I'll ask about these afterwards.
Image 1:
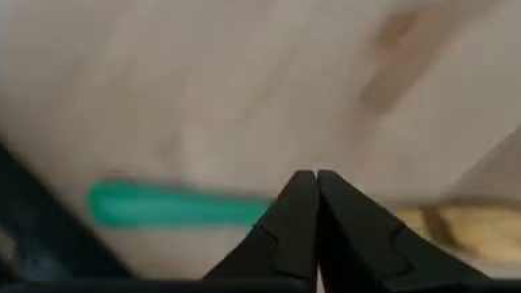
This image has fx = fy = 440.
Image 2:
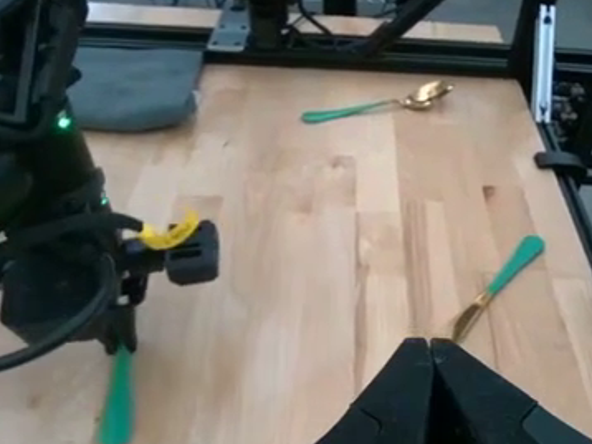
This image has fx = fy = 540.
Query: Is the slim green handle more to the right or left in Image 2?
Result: Right.
